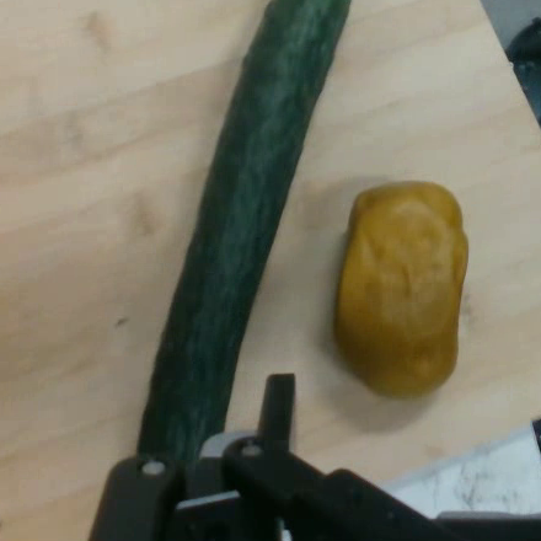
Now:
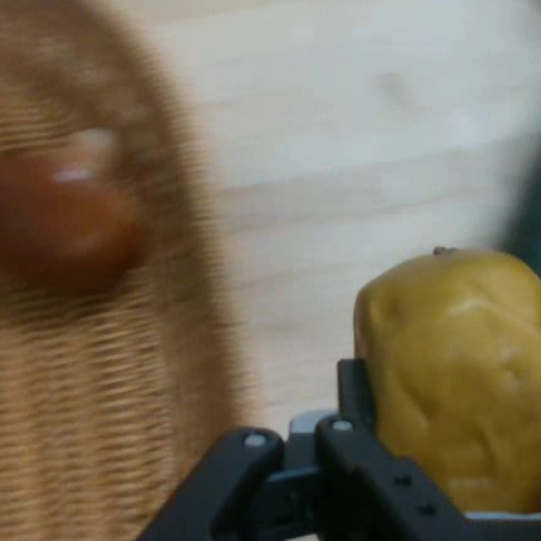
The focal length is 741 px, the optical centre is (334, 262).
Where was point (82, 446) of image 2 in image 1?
out of view
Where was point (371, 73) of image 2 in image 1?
[65, 17]
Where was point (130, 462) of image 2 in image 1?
out of view
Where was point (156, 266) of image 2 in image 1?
out of view
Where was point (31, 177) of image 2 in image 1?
out of view
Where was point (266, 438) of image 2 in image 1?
on the gripper
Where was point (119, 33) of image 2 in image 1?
out of view
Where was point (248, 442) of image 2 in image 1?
on the gripper
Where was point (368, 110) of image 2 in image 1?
[64, 55]
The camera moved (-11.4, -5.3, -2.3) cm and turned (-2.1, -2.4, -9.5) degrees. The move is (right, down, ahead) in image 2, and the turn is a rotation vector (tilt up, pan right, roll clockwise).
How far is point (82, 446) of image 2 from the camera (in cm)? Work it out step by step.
Same point in image 1: out of view, so can't triangulate
Depth: about 34.2 cm
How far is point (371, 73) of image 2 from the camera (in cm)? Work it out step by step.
Same point in image 1: (65, 17)
Lens distortion: small
With the camera's turn undone = (65, 17) rotated by (2.1, 2.4, 9.5) degrees = (142, -49)
Disparity in x = 142 - 371 = -229 px
Pixels from centre = 142 - 334 = -192 px
Depth = (focal length * move right - pixels from centre * move ahead) / disparity = (741 * (-11.4) - (-192) * (-2.3)) / (-229) = (-8447.4 - 441.6) / (-229) = -8889 / (-229) = 38.8 cm
